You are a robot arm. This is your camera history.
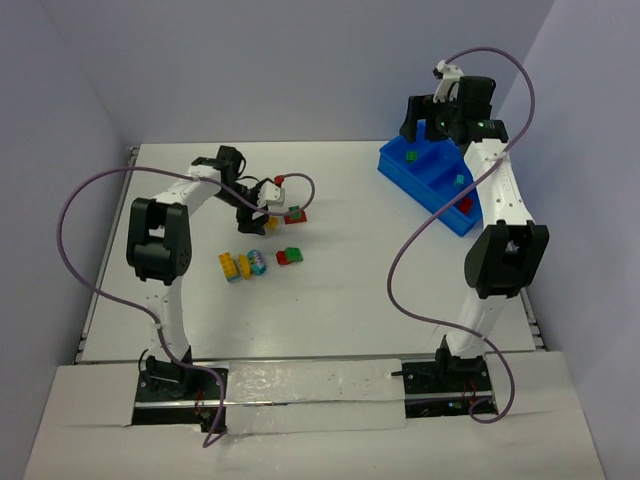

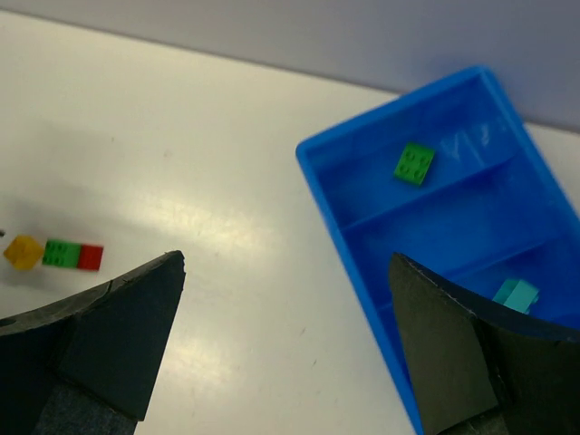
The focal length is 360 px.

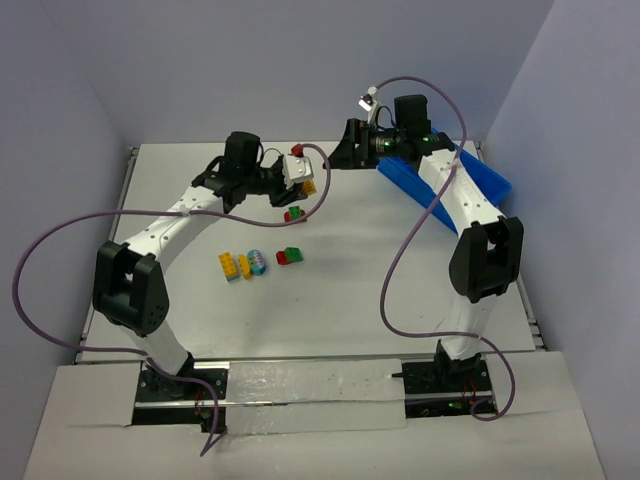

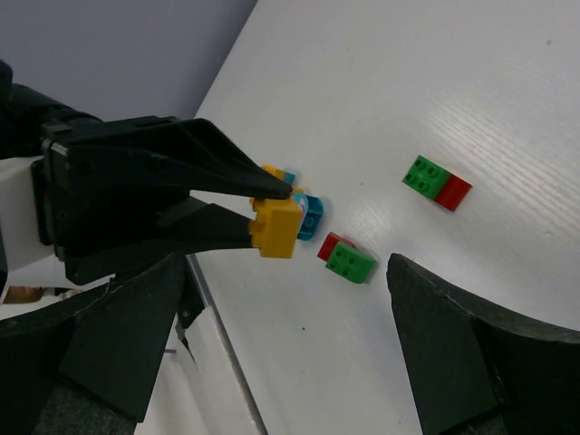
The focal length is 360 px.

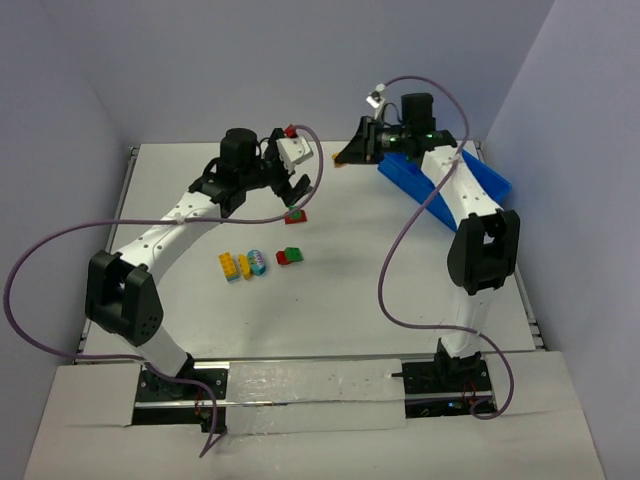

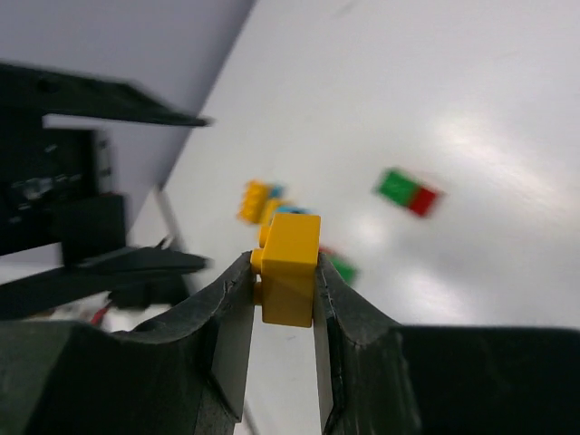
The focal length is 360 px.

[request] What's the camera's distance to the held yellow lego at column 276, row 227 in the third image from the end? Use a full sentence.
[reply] The z-distance from the camera to the held yellow lego at column 276, row 227 in the third image from the end is 20.6 cm.
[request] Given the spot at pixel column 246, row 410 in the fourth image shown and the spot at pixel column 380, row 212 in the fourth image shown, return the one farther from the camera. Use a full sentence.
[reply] Checking the spot at pixel column 246, row 410 in the fourth image shown against the spot at pixel column 380, row 212 in the fourth image shown, the farther from the camera turns out to be the spot at pixel column 246, row 410 in the fourth image shown.
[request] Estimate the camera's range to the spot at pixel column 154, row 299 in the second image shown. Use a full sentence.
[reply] Measured from the camera, the spot at pixel column 154, row 299 in the second image shown is 12.0 cm away.
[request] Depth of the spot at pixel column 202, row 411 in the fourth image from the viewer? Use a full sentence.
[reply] From where the picture was taken, the spot at pixel column 202, row 411 in the fourth image is about 60.3 cm away.
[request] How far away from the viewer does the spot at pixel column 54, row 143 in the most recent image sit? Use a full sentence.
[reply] Looking through the camera, the spot at pixel column 54, row 143 in the most recent image is about 21.0 cm away.
